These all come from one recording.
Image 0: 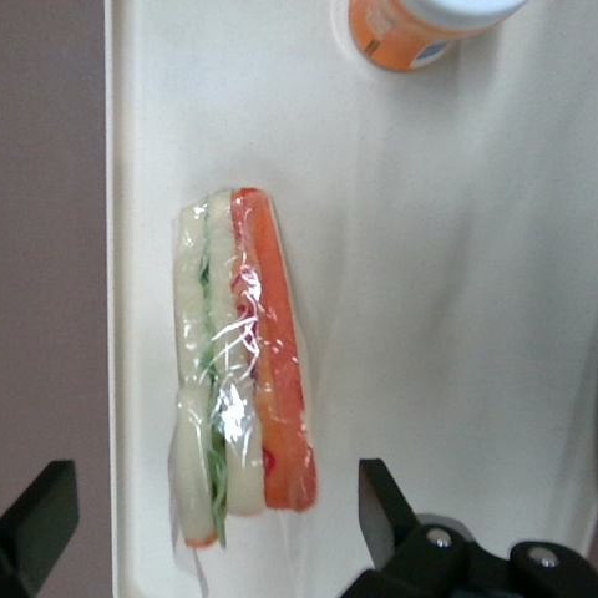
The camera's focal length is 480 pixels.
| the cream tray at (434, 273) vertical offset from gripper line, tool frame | 5.5 cm up. |
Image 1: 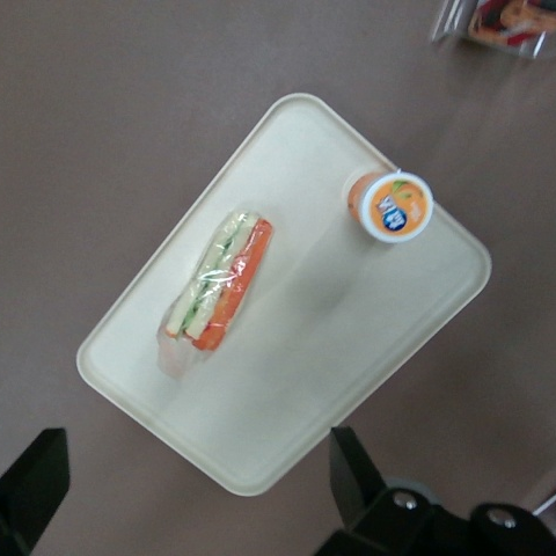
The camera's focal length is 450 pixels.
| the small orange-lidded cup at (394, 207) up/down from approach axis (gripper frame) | 8.3 cm up. |
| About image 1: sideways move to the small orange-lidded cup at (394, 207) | 13.4 cm right. |
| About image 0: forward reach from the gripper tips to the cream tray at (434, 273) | 9.1 cm. |
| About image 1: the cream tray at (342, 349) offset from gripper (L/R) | 12.4 cm right. |
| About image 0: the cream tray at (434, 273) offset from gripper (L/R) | 10.0 cm right. |
